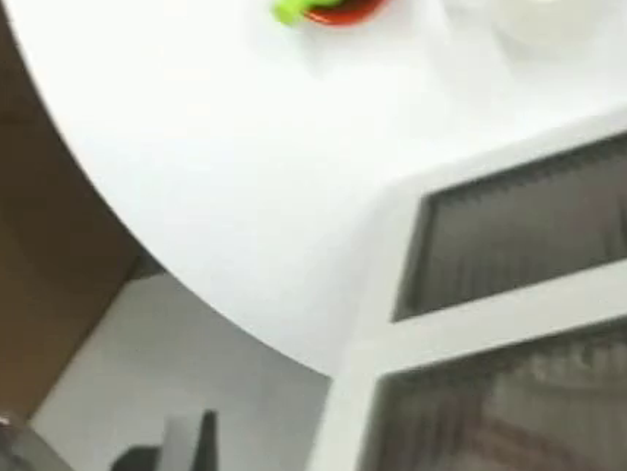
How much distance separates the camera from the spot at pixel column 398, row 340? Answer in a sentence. The estimated depth of the spot at pixel column 398, row 340 from the camera is 71.1 cm.
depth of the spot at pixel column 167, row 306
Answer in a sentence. The camera sees the spot at pixel column 167, row 306 at a depth of 171.8 cm.
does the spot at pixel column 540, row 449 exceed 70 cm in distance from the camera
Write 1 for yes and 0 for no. 0
